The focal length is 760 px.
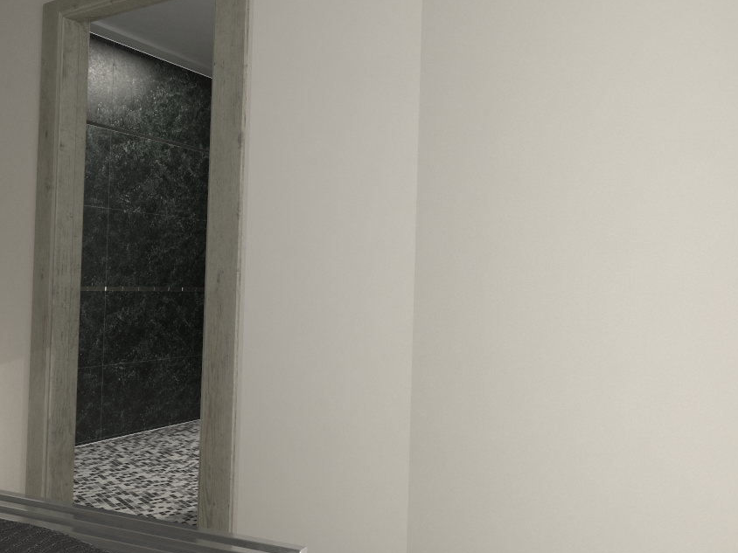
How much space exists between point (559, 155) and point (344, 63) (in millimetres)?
957

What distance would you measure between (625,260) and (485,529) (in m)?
1.01

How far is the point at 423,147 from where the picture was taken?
8.91 ft

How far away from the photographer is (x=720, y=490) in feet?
6.68

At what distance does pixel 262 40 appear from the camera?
3.07 meters

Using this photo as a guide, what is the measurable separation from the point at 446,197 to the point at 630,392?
0.92 meters

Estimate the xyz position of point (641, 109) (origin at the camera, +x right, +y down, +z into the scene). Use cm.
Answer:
(81, -50, 221)

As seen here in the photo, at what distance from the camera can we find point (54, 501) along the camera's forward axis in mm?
2153

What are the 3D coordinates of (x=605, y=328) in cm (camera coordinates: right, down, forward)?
(72, 16, 226)

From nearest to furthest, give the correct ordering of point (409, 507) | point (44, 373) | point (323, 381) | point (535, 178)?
point (535, 178)
point (409, 507)
point (323, 381)
point (44, 373)

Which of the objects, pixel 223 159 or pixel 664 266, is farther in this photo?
pixel 223 159

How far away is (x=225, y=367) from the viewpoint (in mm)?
3132

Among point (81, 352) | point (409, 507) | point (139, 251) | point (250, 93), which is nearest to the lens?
point (409, 507)

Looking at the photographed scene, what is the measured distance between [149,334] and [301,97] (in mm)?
3466

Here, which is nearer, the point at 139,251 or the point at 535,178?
the point at 535,178

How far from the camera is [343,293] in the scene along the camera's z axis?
2.87 metres

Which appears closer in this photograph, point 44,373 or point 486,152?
point 486,152

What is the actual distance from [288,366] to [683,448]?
1.50 meters

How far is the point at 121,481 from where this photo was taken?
4.51 meters

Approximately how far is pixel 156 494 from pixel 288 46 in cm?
254

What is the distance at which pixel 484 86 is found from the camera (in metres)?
2.56

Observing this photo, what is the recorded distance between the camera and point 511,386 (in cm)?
247

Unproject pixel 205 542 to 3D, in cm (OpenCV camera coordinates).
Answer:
(-37, 61, 181)
